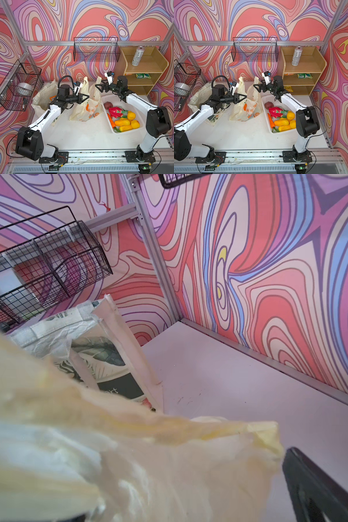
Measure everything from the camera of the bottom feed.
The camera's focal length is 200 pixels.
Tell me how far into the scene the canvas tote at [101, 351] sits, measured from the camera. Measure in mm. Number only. 353
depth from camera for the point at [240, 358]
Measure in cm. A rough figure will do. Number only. 51
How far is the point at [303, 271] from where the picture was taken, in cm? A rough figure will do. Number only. 33
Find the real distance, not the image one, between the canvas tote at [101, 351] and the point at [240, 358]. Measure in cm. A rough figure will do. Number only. 35
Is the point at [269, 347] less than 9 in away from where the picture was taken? no
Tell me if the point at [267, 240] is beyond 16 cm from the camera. yes
